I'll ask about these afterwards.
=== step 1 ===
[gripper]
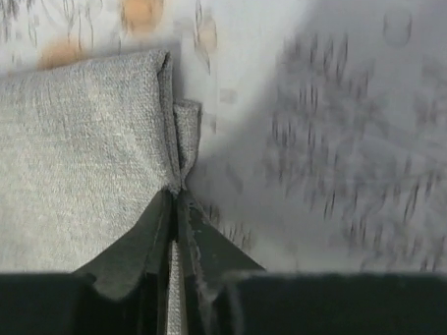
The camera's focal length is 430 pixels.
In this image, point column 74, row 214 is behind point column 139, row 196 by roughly 26 mm.
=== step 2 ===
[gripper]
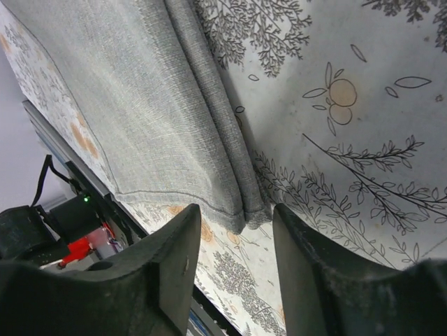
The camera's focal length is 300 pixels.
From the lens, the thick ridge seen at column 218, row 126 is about 144 mm away.
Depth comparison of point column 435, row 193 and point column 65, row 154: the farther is point column 65, row 154.
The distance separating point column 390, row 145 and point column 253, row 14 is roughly 68 mm.
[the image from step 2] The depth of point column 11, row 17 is 384 mm.
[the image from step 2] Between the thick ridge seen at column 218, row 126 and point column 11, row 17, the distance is 391 mm.
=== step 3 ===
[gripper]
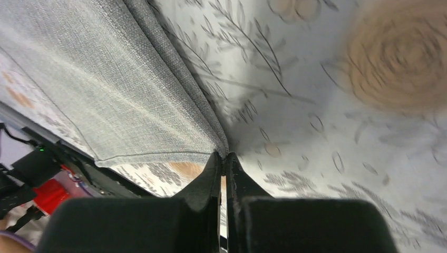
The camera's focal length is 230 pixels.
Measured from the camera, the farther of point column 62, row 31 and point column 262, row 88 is point column 62, row 31.
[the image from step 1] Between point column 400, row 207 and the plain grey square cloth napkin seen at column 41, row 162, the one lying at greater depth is the plain grey square cloth napkin seen at column 41, row 162.
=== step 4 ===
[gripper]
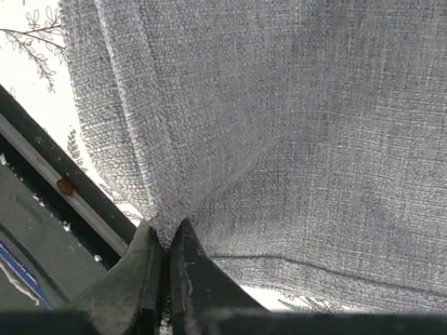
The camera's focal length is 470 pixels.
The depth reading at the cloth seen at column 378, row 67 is 141 mm.
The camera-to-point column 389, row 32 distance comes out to 136 mm.
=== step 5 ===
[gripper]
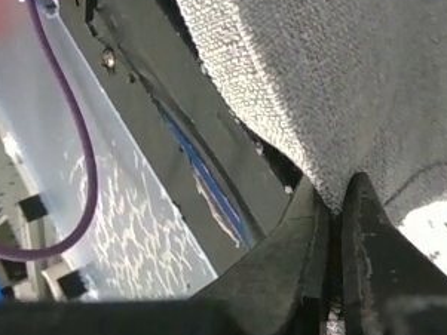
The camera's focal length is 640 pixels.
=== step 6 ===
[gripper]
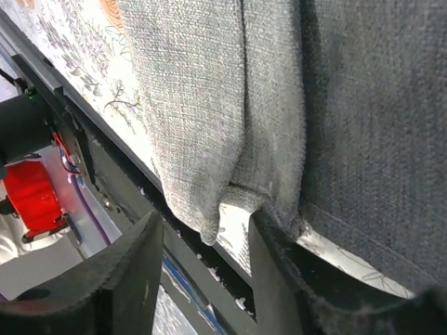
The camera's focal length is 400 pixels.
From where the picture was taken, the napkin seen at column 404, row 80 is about 82 mm away.
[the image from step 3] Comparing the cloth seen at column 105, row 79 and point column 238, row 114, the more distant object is the cloth seen at column 105, row 79.
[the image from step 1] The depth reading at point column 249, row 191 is 138 mm.
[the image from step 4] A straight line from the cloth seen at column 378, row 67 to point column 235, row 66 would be 42 mm long.
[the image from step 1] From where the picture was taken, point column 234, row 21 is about 127 mm away.
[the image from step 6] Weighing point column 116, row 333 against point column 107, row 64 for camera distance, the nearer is point column 116, row 333.
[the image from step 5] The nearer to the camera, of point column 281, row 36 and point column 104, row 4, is point column 281, row 36.
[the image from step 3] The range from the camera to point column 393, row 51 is 74 mm.
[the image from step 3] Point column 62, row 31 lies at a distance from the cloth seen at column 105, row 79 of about 44 mm.
